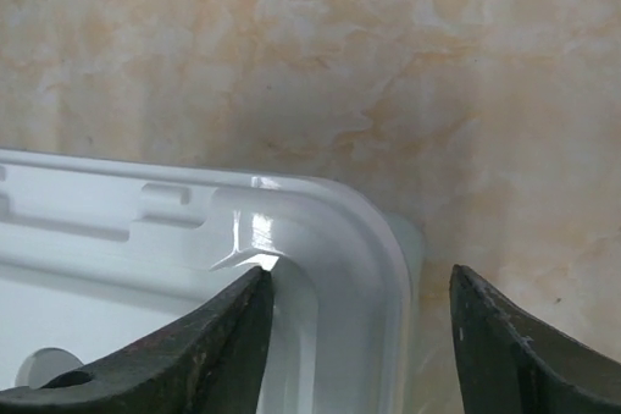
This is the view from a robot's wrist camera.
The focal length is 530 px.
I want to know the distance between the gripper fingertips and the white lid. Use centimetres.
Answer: 10.7 centimeters
